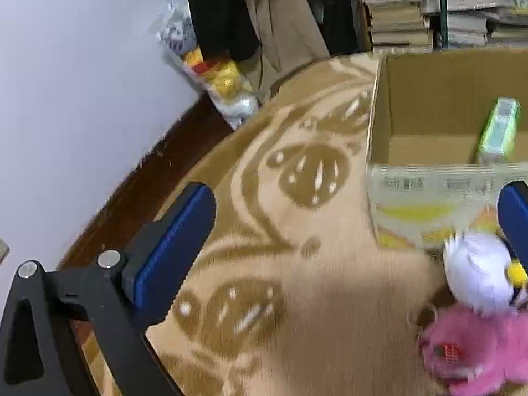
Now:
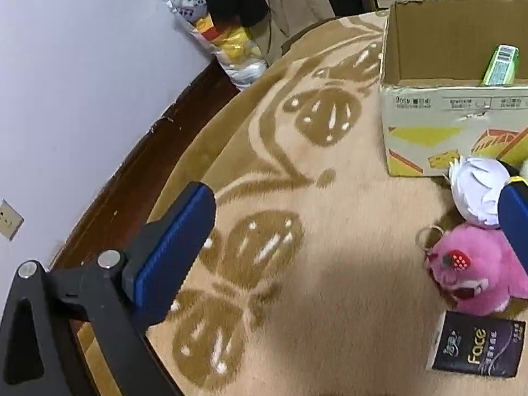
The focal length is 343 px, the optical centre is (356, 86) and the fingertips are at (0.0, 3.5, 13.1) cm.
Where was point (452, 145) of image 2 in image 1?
[448, 222]
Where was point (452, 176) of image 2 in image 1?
[447, 257]
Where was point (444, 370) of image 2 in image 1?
out of view
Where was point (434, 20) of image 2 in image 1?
[428, 73]
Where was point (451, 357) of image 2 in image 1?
out of view
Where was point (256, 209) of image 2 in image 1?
[236, 276]
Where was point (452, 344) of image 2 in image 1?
out of view
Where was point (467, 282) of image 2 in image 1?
[460, 370]
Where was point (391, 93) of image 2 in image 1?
[379, 174]
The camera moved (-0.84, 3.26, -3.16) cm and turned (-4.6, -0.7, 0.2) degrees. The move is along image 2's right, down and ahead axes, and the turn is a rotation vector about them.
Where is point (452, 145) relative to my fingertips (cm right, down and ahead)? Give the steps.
Same point in image 1: (448, 222)
Lens distortion: too large to triangulate
Depth: about 27.5 cm
Right of the camera: about 8.0 cm
Down from the camera: about 4.9 cm
From the fingertips = (right, down, depth) - fingertips = (8.0, 4.9, 27.5) - (0.0, 3.5, 13.1) = (8.0, 1.4, 14.4) cm
Is that point where the fingertips would close? no
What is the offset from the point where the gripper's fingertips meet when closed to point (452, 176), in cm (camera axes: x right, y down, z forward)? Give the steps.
Same point in image 1: (447, 257)
Lens distortion: too large to triangulate
Depth: about 24.8 cm
Right of the camera: about 7.4 cm
Down from the camera: about 6.9 cm
From the fingertips = (right, down, depth) - fingertips = (7.4, 6.9, 24.8) - (0.0, 3.5, 13.1) = (7.4, 3.4, 11.7) cm
Is that point where the fingertips would close? no
